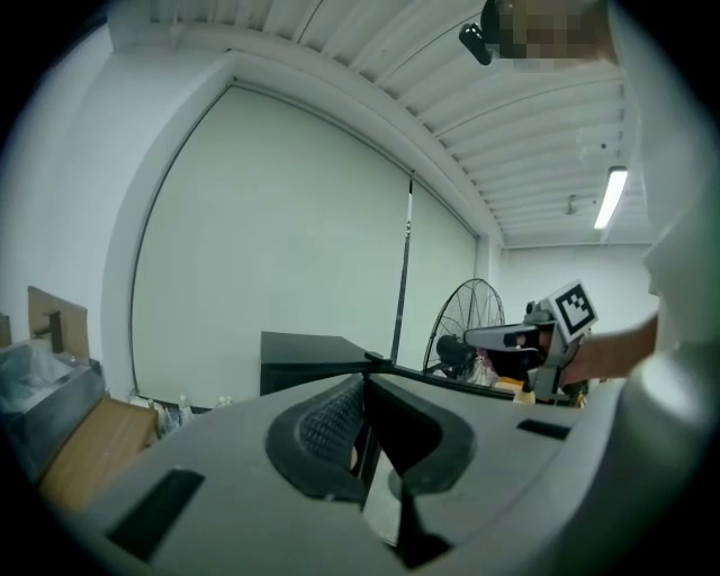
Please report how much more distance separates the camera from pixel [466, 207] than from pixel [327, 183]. The gap is 0.9 metres.
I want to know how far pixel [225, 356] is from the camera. The camera is 0.8 metres from pixel [225, 356].
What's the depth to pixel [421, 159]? Approximately 1.6 metres.
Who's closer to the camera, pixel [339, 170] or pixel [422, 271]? It looks like pixel [339, 170] is nearer.
